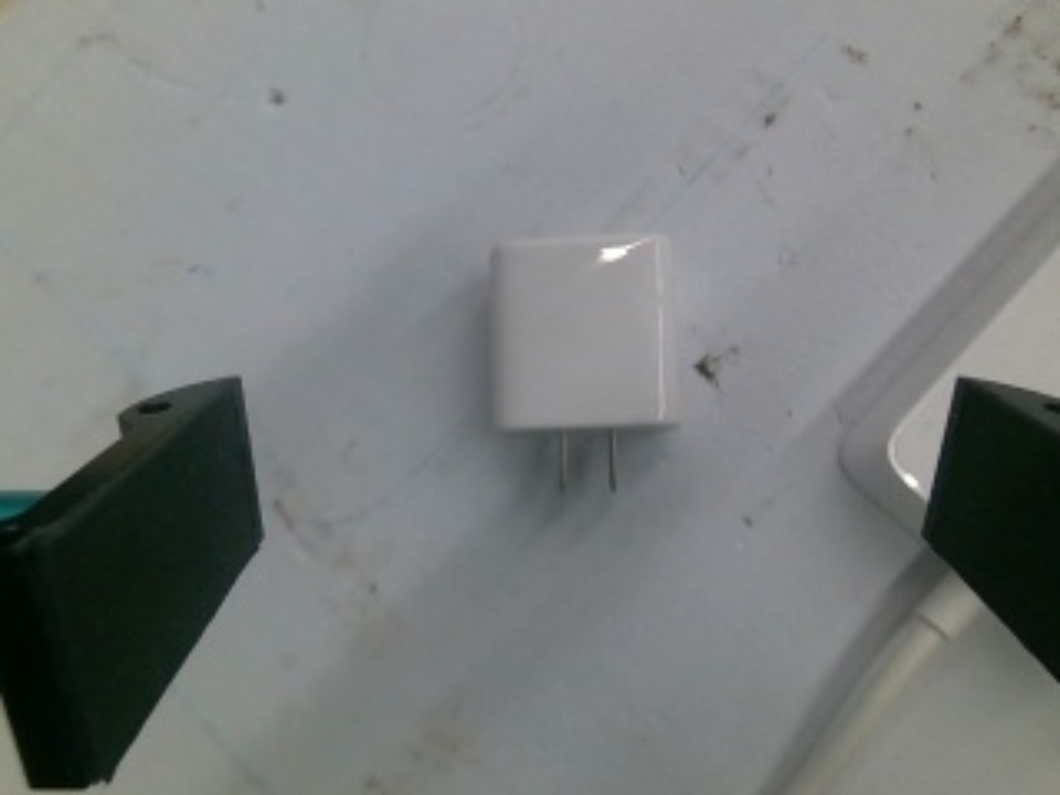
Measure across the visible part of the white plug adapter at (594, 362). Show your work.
Actual span ≈ 4.3 cm
Opposite edges: (490, 367), (666, 360)
Span in pixels = √((666 - 490)² + (367 - 360)²) = 176 px
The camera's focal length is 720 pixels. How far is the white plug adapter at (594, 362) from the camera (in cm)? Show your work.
Depth = focal length · actual span / span in pixels = 720 · 4.3 / 176 = 17.6 cm
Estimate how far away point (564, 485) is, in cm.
19.7
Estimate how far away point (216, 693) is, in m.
0.198
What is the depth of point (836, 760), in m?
0.182
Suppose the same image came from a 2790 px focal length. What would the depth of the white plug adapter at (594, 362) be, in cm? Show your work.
Depth = focal length · actual span / span in pixels = 2790 · 4.3 / 176 = 68.2 cm
